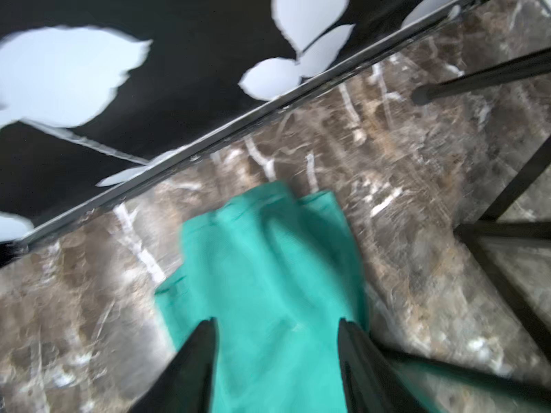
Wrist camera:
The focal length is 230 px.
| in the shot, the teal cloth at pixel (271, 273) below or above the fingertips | Above. |
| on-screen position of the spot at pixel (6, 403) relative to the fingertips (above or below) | Below. |
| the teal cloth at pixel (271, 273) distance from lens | 8 inches. |
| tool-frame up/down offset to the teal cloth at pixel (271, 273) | Down 2 inches. |
